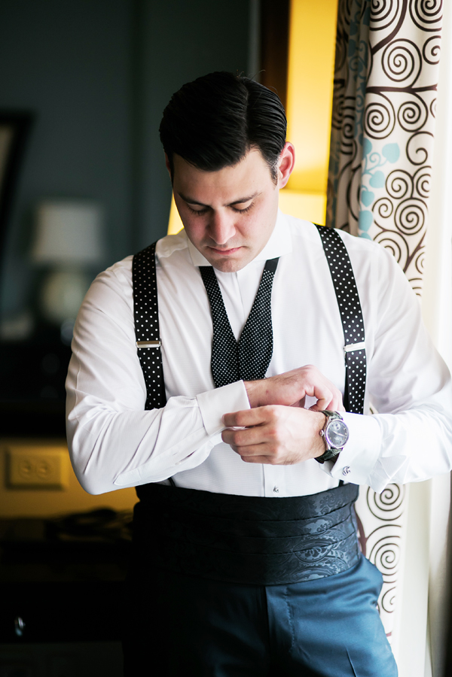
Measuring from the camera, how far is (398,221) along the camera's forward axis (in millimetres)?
1307

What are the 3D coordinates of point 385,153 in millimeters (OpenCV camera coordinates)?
(387, -449, 1294)

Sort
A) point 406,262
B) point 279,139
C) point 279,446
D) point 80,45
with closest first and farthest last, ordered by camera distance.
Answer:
point 279,446
point 279,139
point 406,262
point 80,45

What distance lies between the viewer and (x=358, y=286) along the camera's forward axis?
1.16 metres

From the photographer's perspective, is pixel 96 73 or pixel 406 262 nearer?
pixel 406 262

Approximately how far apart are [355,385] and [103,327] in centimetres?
54

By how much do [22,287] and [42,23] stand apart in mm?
1013

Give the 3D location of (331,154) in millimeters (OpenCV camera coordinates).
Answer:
(307, -535, 1546)

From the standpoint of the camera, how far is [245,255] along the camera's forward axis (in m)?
1.09

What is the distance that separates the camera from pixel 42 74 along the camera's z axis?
6.80 feet

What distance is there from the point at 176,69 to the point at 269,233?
1.35m

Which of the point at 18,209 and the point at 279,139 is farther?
the point at 18,209

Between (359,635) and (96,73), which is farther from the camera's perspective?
(96,73)

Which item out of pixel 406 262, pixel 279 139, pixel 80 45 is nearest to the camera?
pixel 279 139

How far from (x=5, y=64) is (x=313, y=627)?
217cm

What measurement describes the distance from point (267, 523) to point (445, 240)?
808 mm

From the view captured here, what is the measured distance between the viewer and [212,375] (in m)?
1.11

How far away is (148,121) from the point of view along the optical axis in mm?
2135

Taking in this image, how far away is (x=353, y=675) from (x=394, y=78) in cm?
130

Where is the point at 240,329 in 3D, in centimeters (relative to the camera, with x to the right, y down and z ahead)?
(3, -2, 116)

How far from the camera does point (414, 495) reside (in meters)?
1.38

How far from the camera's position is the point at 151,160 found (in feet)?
7.07

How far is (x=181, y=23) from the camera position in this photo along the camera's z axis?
209 centimetres
